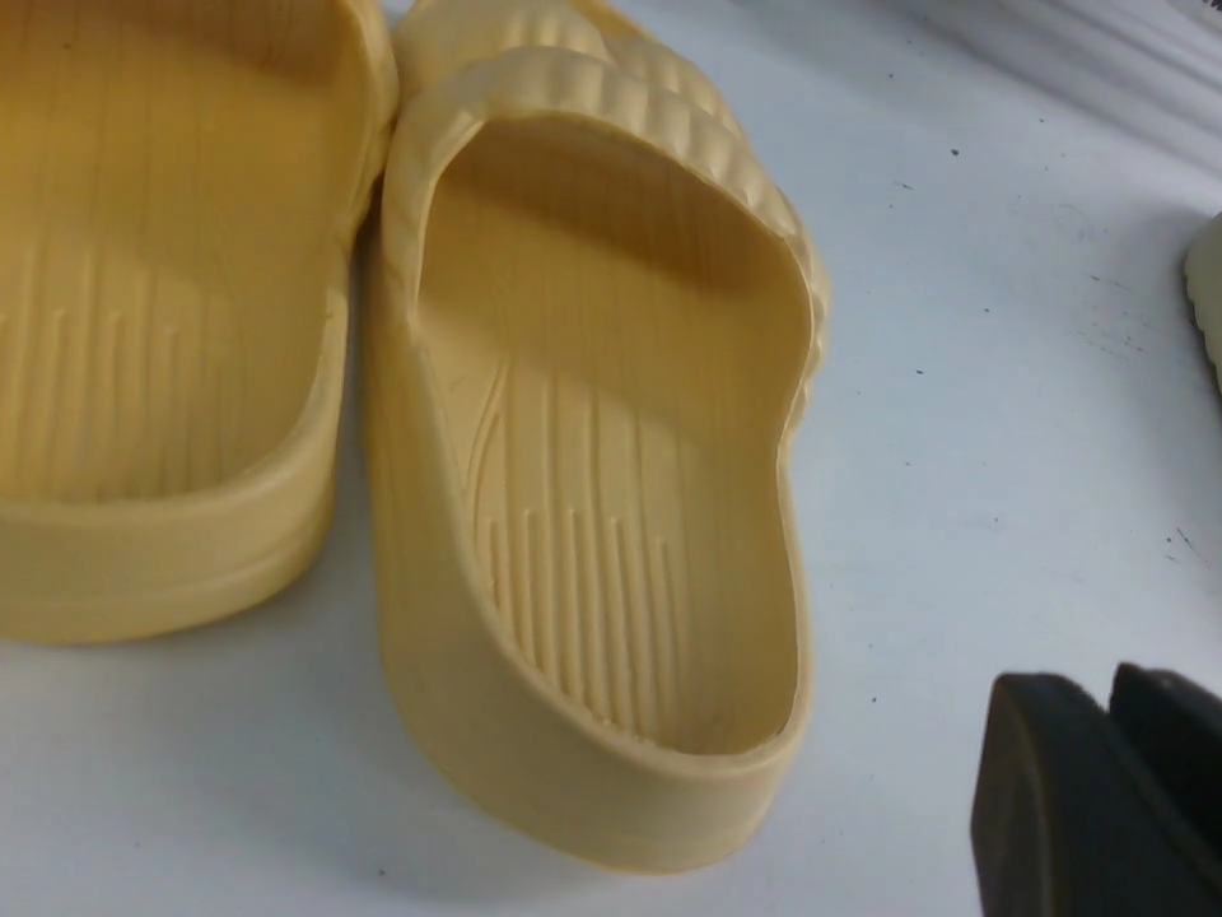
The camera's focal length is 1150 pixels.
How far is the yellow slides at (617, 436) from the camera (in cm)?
24.3
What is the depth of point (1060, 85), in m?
0.526
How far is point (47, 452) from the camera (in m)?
0.182
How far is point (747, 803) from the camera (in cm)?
18.9
